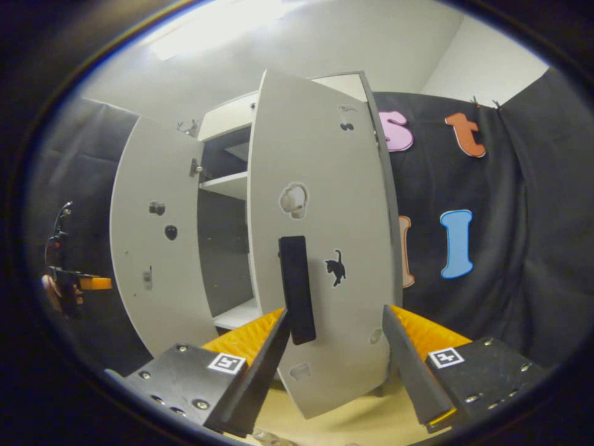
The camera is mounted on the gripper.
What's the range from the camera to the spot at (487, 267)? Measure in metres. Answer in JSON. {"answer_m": 0.529}
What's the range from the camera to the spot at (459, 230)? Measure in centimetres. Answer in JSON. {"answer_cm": 58.3}
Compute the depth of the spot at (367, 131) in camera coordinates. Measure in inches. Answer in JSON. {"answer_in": 13.2}
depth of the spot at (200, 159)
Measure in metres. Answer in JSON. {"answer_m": 0.502}
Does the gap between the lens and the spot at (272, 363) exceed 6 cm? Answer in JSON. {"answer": true}
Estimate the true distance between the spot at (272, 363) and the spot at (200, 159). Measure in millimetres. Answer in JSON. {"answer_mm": 577}
